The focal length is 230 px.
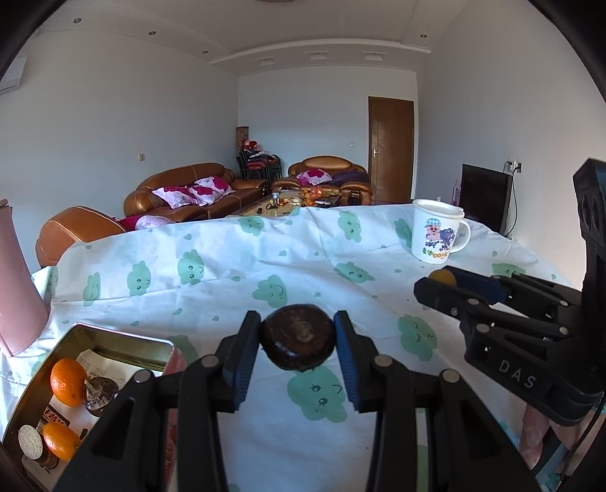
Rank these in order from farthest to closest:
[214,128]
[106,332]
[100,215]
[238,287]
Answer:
[214,128], [100,215], [238,287], [106,332]

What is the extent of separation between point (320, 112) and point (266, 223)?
432.6cm

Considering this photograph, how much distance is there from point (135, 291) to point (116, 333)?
160 mm

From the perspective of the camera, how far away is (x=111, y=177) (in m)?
1.819

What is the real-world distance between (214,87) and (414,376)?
4.650 metres

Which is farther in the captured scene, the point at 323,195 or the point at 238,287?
the point at 323,195

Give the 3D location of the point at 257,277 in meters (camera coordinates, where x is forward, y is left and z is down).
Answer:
(0.334, 0.057, 0.027)

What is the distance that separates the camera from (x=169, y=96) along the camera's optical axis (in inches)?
89.85

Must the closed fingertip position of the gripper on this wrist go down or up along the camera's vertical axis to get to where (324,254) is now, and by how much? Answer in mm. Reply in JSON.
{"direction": "up", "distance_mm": 43}

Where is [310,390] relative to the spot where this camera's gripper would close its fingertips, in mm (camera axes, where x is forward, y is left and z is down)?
(38, -12, 74)

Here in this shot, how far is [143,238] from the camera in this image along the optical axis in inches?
13.34

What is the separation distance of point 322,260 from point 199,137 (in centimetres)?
374.0

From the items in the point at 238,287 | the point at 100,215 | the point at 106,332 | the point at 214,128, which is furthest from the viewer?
the point at 214,128

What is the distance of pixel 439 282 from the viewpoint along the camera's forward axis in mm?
129

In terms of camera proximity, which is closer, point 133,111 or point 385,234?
point 385,234

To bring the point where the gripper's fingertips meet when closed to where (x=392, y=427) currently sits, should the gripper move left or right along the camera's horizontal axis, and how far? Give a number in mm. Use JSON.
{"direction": "right", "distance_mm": 26}

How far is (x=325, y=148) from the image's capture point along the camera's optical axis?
3998 millimetres

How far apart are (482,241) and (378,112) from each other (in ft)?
14.071

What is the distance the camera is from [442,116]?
2428 mm

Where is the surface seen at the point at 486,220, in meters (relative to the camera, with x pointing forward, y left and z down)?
(1.282, -1.423, -0.285)

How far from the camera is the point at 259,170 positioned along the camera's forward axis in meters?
3.923

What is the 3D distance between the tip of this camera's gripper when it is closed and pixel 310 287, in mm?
170

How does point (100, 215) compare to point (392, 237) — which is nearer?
point (392, 237)

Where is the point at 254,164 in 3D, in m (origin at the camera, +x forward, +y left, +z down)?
(3.889, 0.762, -1.712)

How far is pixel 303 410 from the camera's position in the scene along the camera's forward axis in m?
0.152

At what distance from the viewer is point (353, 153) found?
3.922 meters

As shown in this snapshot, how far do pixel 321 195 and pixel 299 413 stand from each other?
219.0cm
